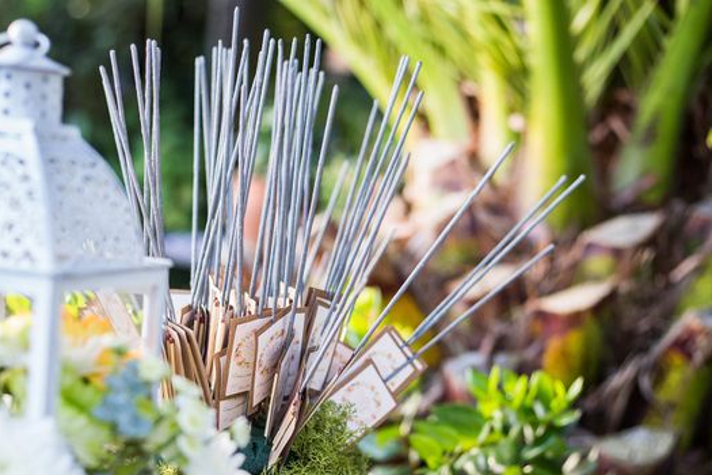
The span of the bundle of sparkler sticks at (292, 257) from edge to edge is 0.3 m.
